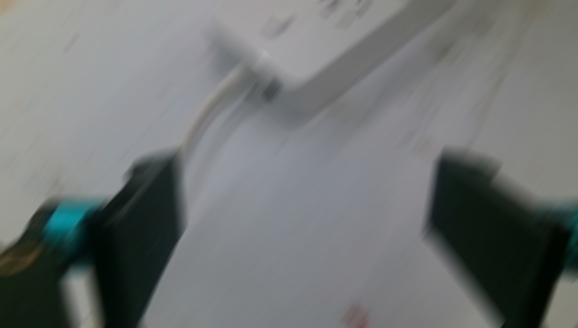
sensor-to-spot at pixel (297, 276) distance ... 16.0 centimeters
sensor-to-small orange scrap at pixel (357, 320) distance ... 14.8 centimeters
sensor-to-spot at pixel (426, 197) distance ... 17.2 centimeters
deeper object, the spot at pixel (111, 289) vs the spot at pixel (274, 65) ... The spot at pixel (274, 65)
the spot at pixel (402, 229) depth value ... 16.6 centimeters
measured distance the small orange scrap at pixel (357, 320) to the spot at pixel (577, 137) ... 14.0 centimeters
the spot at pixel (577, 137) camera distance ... 18.0 centimeters
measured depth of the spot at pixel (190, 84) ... 22.6 centimeters
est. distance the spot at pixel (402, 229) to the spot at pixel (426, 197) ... 2.1 centimeters
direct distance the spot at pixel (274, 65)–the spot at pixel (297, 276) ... 10.5 centimeters
